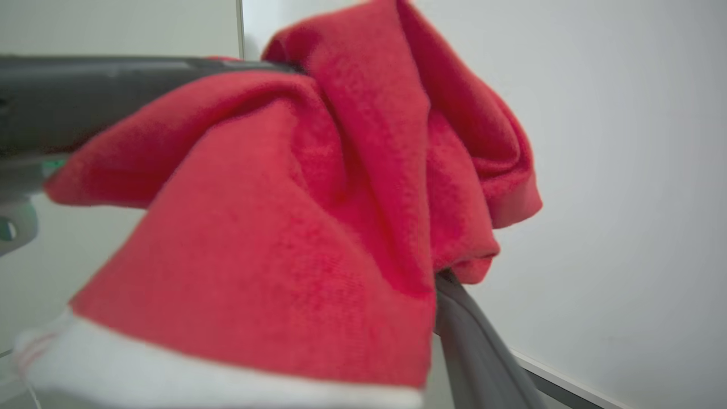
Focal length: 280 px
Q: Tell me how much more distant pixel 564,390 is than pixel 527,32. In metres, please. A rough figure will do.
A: Around 0.14 m.
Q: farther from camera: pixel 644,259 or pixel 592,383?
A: Pixel 592,383.
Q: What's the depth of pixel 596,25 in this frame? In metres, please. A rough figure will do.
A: Around 0.39 m.
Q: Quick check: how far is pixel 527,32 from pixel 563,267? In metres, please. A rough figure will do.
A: Around 0.43 m.
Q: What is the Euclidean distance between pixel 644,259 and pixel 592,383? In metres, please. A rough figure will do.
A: Around 0.30 m.
